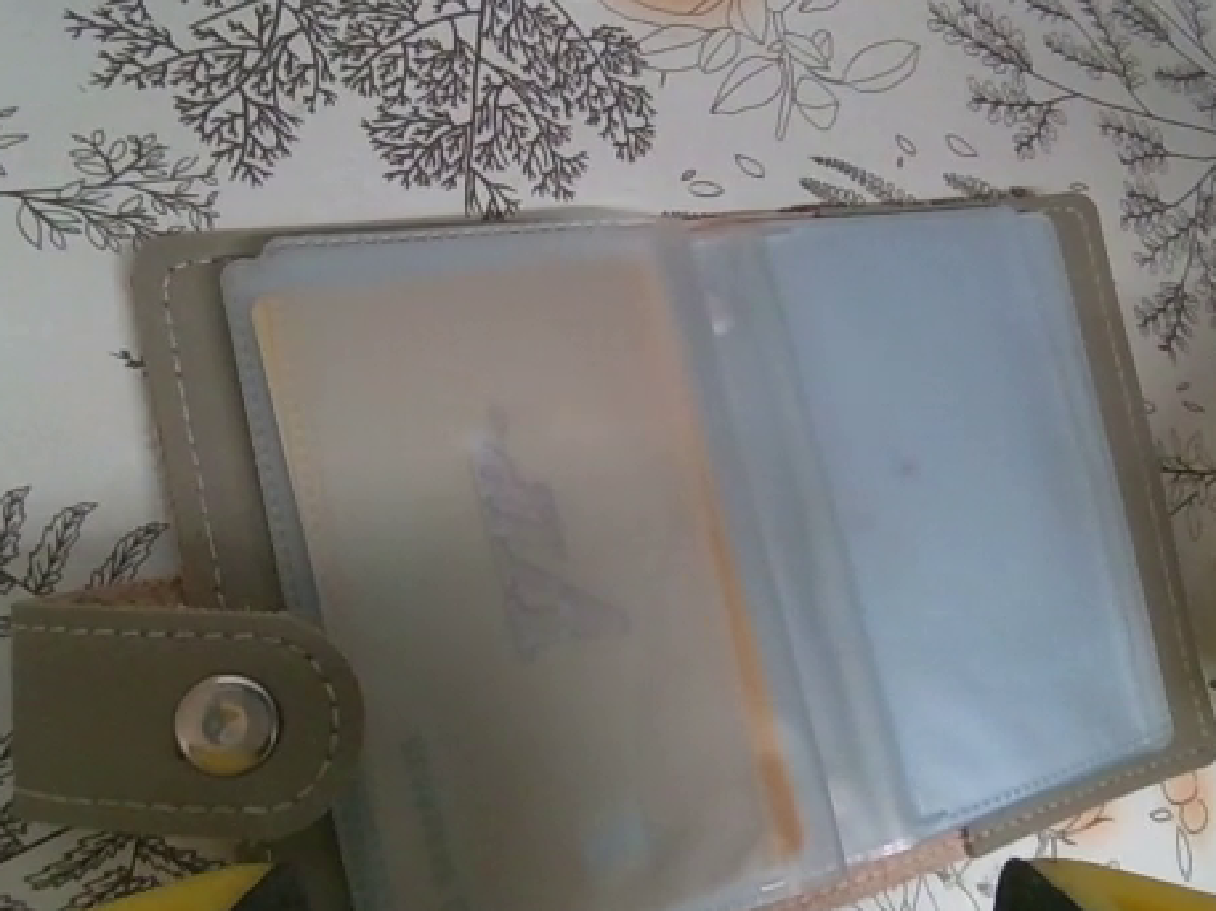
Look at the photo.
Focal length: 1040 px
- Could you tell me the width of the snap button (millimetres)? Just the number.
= 10
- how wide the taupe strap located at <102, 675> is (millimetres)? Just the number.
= 22
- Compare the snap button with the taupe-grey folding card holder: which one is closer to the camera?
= snap button
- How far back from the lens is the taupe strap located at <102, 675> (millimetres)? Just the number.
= 102
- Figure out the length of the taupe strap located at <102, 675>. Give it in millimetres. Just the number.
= 37
